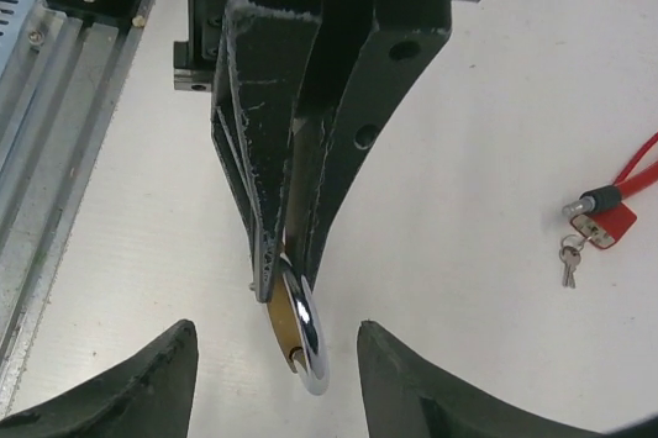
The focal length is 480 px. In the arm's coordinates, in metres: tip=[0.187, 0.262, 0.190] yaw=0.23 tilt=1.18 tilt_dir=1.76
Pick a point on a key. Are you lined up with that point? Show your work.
Key: at (570, 256)
Spot straight below the gripper: (257, 380)
Error right in the image ≈ 0.234 m
Error up in the image ≈ 0.093 m
Image right, in the arm's axes = (cos(yaw), sin(yaw)) = (cos(0.23), sin(0.23)) = (0.974, 0.228)
Image up, in the arm's axes = (-sin(yaw), cos(yaw)) = (-0.228, 0.974)
Move = error right · image right + error up · image up = 0.234 · (0.974, 0.228) + 0.093 · (-0.228, 0.974) = (0.207, 0.144) m
New position = tip + move = (0.187, 0.262) + (0.207, 0.144) = (0.394, 0.406) m
Length of the move = √(0.207² + 0.144²) = 0.252 m
Lined up (within 0.02 m)? 0.252 ≥ 0.02, so no
